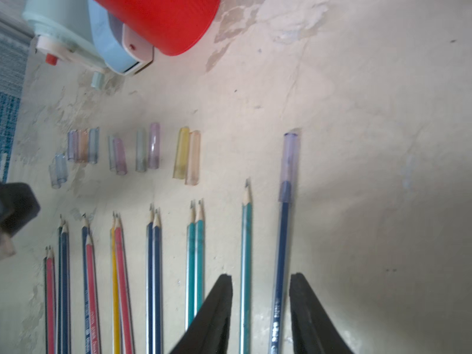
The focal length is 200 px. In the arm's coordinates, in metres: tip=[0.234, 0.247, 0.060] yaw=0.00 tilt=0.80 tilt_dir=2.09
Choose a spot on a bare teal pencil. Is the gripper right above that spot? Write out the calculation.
Bare teal pencil: at (246, 245)
Spot straight below the gripper: (294, 268)
Gap right in the image ~ -0.035 m
Gap up in the image ~ 0.013 m
Image right, in the arm's axes = (cos(yaw), sin(yaw)) = (cos(0.00), sin(0.00)) = (1.000, 0.000)
Image up, in the arm's axes = (-sin(yaw), cos(yaw)) = (0.000, 1.000)
Move = gap right * image right + gap up * image up = -0.035 * (1.000, 0.000) + 0.013 * (0.000, 1.000) = (-0.035, 0.013) m
Goal = tip + move = (0.234, 0.247) + (-0.035, 0.013) = (0.199, 0.260) m
Length of the move = sqrt((-0.035)**2 + 0.013**2) = 0.037 m
Lined up (within 0.02 m)? 0.037 >= 0.02, so no
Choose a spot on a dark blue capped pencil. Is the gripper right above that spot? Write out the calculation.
Dark blue capped pencil: at (282, 245)
Spot straight below the gripper: (294, 268)
Gap right in the image ~ -0.006 m
Gap up in the image ~ 0.014 m
Image right, in the arm's axes = (cos(yaw), sin(yaw)) = (cos(0.00), sin(0.00)) = (1.000, 0.000)
Image up, in the arm's axes = (-sin(yaw), cos(yaw)) = (0.000, 1.000)
Move = gap right * image right + gap up * image up = -0.006 * (1.000, 0.000) + 0.014 * (0.000, 1.000) = (-0.006, 0.014) m
Goal = tip + move = (0.234, 0.247) + (-0.006, 0.014) = (0.228, 0.261) m
Length of the move = sqrt((-0.006)**2 + 0.014**2) = 0.015 m
Lined up (within 0.02 m)? 0.015 < 0.02, so yes
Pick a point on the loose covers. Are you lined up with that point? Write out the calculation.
Loose covers: at (193, 157)
Spot straight below the gripper: (294, 268)
Gap right in the image ~ -0.095 m
Gap up in the image ~ 0.085 m
Image right, in the arm's axes = (cos(yaw), sin(yaw)) = (cos(0.00), sin(0.00)) = (1.000, 0.000)
Image up, in the arm's axes = (-sin(yaw), cos(yaw)) = (0.000, 1.000)
Move = gap right * image right + gap up * image up = -0.095 * (1.000, 0.000) + 0.085 * (0.000, 1.000) = (-0.095, 0.085) m
Goal = tip + move = (0.234, 0.247) + (-0.095, 0.085) = (0.139, 0.332) m
Length of the move = sqrt((-0.095)**2 + 0.085**2) = 0.127 m
Lined up (within 0.02 m)? 0.127 >= 0.02, so no
